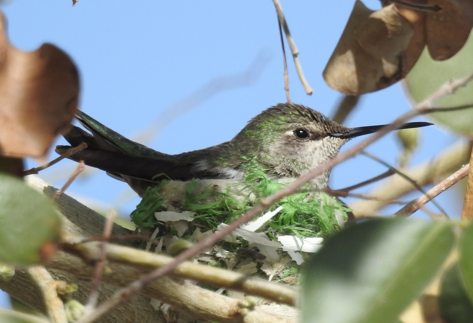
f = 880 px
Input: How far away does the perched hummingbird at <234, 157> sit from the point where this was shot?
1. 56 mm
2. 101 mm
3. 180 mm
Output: 3
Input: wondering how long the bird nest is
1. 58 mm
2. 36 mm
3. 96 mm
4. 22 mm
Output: 2
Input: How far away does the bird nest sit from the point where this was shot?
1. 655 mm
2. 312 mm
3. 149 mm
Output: 3
